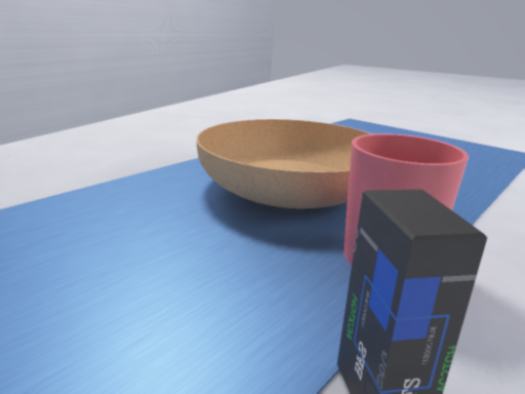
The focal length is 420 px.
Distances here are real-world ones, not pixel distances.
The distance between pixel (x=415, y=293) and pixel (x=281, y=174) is 13.5 centimetres.
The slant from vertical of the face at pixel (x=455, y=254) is 0°.
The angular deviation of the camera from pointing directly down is 67°.
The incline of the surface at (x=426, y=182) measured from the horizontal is 87°.
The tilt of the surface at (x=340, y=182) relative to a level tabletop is 84°.
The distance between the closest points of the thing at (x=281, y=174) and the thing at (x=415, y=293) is 10.1 centimetres.
